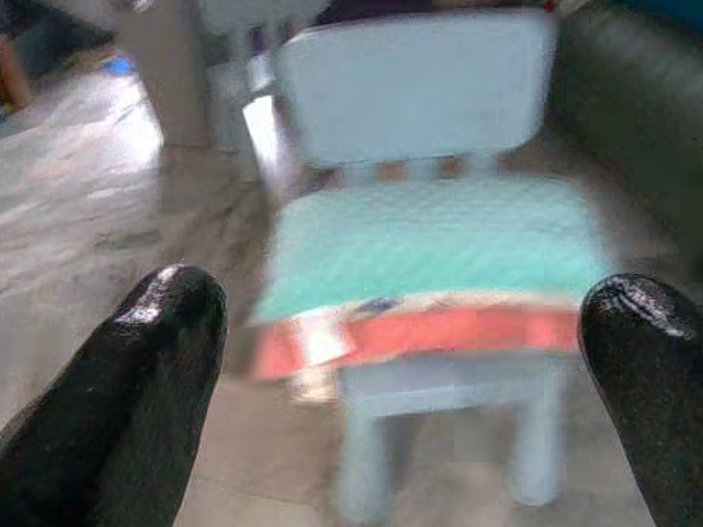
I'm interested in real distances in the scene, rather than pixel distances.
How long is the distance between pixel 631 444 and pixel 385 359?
66.6 cm

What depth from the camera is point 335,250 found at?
71.0 cm

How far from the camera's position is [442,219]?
725 millimetres

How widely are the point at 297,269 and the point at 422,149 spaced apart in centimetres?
30.1

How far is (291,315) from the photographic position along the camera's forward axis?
679 millimetres

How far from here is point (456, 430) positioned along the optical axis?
3.373 ft

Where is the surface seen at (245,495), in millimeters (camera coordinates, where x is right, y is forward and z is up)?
(-176, 972, -387)

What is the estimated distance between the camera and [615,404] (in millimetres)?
92

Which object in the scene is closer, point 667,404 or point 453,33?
point 667,404

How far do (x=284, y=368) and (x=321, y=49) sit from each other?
17.53 inches

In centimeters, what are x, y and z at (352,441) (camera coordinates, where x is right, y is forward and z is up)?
(0.2, 81.6, -25.1)

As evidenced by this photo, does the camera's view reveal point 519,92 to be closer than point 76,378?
No

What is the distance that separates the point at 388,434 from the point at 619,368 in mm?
988

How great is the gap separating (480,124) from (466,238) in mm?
244

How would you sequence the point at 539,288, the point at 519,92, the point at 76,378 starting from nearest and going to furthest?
the point at 76,378, the point at 539,288, the point at 519,92

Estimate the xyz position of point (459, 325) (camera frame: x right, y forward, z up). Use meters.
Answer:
(0.135, 0.718, -0.077)

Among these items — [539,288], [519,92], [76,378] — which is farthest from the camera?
[519,92]

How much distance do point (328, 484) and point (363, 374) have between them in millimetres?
315

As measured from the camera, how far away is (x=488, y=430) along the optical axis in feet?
3.350

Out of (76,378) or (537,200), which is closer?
(76,378)

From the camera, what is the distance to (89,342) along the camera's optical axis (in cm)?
7.8

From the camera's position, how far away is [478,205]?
74.7cm

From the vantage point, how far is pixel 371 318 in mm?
710
